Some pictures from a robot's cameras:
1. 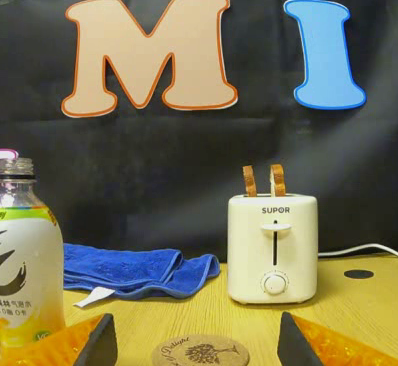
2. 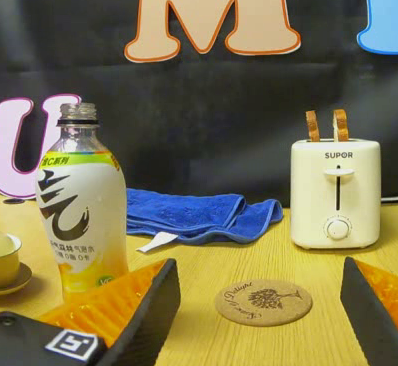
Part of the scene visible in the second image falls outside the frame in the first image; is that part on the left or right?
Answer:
Left.
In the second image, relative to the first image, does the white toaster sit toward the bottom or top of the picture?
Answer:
Top.
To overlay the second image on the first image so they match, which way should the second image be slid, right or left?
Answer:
Left.
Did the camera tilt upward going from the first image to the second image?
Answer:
No.
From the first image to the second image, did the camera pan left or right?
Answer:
Left.
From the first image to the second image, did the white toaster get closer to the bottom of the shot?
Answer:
No.
